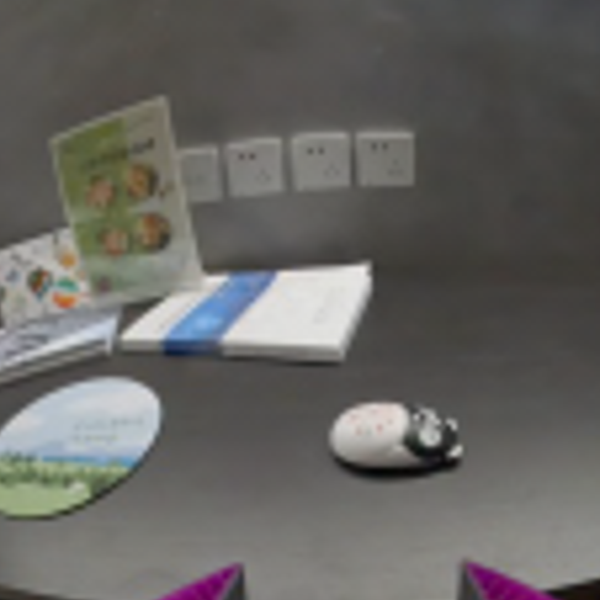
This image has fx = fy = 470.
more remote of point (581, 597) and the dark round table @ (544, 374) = dark round table @ (544, 374)
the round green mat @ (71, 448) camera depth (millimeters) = 405
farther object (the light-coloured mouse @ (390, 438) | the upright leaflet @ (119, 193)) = upright leaflet
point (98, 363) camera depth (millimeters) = 582
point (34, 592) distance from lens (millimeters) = 245
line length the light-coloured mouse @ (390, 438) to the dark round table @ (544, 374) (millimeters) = 225
